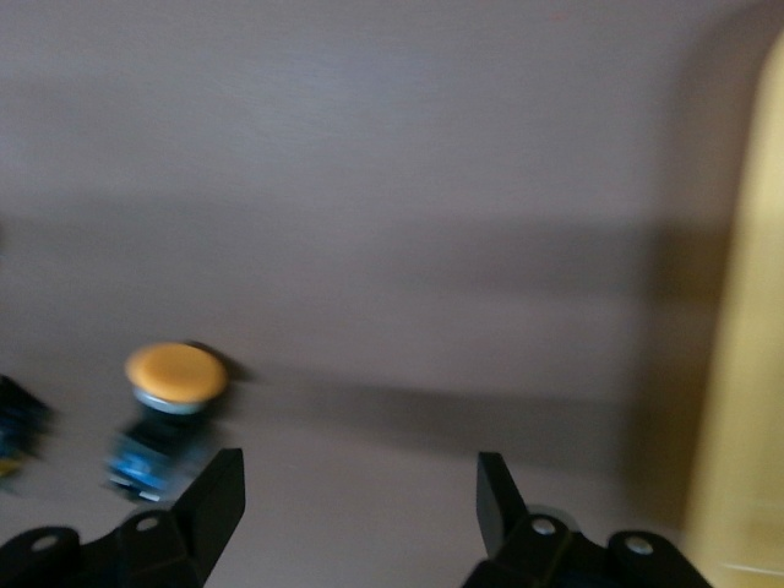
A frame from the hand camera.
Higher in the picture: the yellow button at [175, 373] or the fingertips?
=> The yellow button at [175, 373].
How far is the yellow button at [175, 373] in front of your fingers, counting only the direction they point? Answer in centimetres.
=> 6.0 centimetres.
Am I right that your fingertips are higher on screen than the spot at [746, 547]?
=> Yes.
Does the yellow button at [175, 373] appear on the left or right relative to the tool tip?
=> Left.
